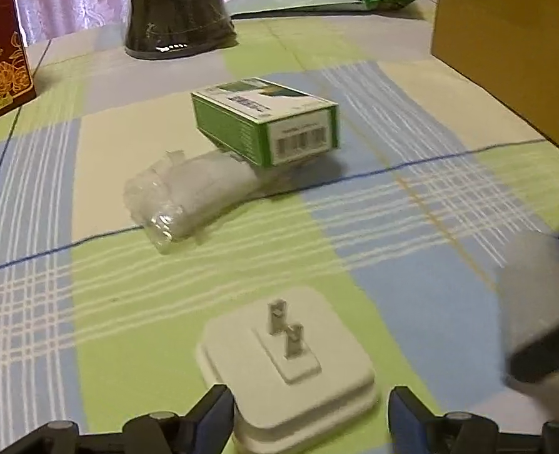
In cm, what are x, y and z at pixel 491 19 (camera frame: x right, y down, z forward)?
(19.2, -20.0, 37.4)

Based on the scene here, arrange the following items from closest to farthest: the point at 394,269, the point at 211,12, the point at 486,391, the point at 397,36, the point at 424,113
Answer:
the point at 486,391 → the point at 394,269 → the point at 424,113 → the point at 211,12 → the point at 397,36

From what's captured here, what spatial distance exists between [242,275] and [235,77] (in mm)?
247

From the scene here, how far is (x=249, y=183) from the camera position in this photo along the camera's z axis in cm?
27.9

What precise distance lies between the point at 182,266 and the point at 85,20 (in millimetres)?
1335

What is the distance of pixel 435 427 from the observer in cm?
9.9

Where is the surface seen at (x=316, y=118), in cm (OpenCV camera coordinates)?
(2.1, -6.5, 27.3)

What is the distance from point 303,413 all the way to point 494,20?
38.9cm

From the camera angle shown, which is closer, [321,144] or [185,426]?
[185,426]

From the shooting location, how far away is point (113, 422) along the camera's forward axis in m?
0.18

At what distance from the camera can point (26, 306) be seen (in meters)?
0.23

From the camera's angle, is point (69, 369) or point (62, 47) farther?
point (62, 47)

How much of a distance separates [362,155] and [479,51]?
0.20 metres

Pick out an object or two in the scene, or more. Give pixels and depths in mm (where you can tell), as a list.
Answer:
- checked tablecloth (31,232): 273 mm
- clear wrapped packet (194,189)

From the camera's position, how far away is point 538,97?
0.35m

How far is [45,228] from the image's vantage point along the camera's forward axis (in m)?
0.28

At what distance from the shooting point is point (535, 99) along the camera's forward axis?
1.164 feet

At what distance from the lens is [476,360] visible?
7.81 inches
